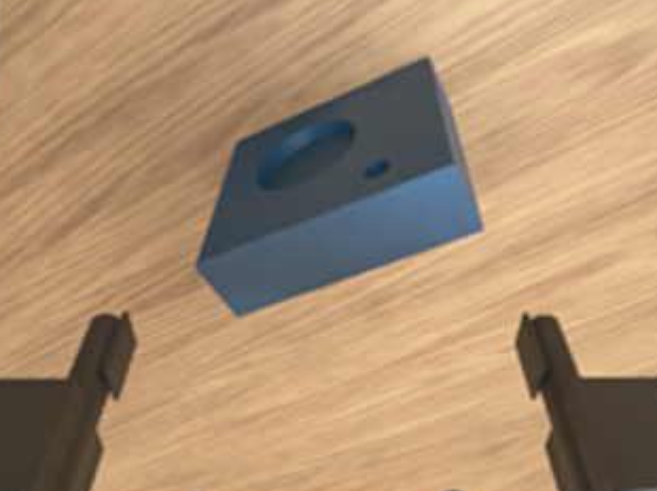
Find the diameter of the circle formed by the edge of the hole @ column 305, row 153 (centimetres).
3.4 cm.
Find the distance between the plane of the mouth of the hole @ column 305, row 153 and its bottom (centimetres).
0.5 cm.
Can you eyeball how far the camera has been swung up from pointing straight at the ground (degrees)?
39 degrees.
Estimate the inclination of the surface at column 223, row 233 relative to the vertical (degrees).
0 degrees.
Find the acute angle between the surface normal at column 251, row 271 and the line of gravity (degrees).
0 degrees.
